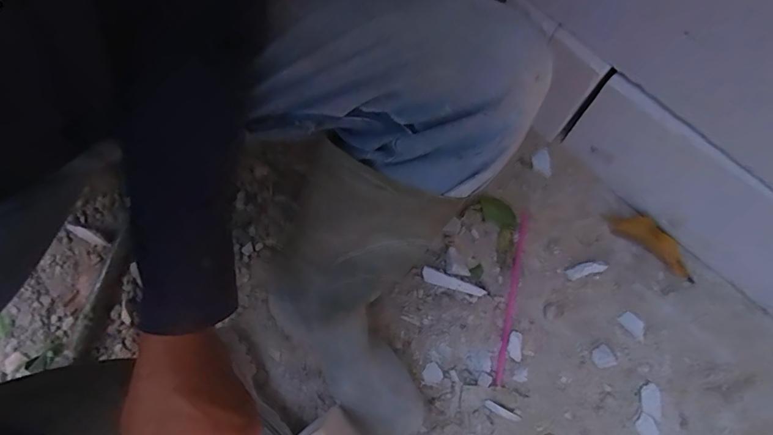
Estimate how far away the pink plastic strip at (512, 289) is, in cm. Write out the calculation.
Endpoints: (525, 211), (497, 387)
Actual span ≈ 25.3 cm
Span in pixels = √((525 - 497)² + (387 - 211)²) = 178 px
Focal length ≈ 460 px
Depth = focal length × actual span / span in pixels = 460 × 25.3 / 178 = 65.4 cm
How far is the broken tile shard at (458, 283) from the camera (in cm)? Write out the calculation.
Endpoints: (422, 270), (484, 295)
Actual span ≈ 9.5 cm
Span in pixels = √((484 - 422)² + (295 - 270)²) = 67 px
Depth = focal length × actual span / span in pixels = 460 × 9.5 / 67 = 65.2 cm
